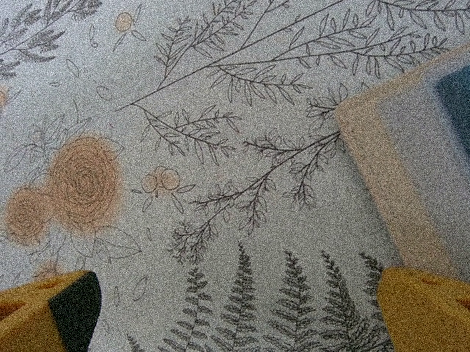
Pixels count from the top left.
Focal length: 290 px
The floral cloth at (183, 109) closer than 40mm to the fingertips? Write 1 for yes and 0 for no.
0
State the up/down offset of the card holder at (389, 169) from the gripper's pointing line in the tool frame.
34mm up.
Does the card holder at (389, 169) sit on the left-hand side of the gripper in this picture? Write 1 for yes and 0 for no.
0
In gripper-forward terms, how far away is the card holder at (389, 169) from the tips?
15mm.
